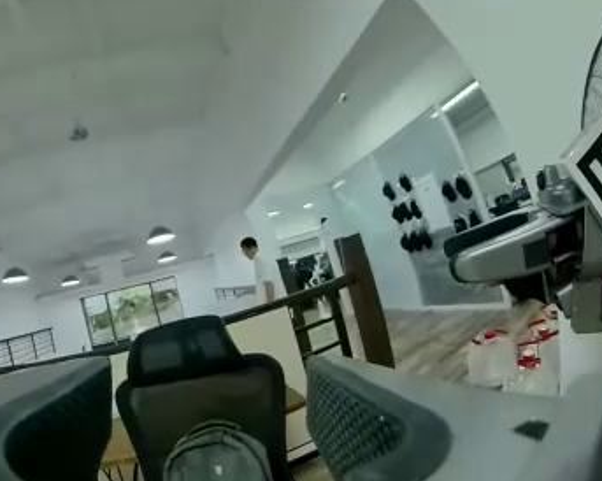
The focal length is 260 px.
Would the point at [188, 16] be farther from the viewpoint than the point at [100, 148]? True or false?
=> False.
Judging from the image, how far is the point at [188, 16] from the point at [239, 143]? Answer in a sentence.
=> Measured point to point, the point at [188, 16] and the point at [239, 143] are 1.46 m apart.
If I'm looking through this camera, how far away is the point at [113, 111]? Tell me briefly.
=> The point at [113, 111] is at a depth of 2.45 m.
How far away from the viewer does the point at [239, 143] sit? Tell me briefly.
=> The depth of the point at [239, 143] is 2.91 m.
Quick one: depth of the point at [95, 148]? Answer in a sentence.
=> From where the picture was taken, the point at [95, 148] is about 2.89 m away.
Is the point at [137, 169] further away from the camera than the point at [339, 34]? True or false?
=> True.
What's the spatial distance between the point at [100, 148] and the point at [137, 169]? Answer in a sentence.
=> The segment joining the point at [100, 148] and the point at [137, 169] has a length of 0.99 m.
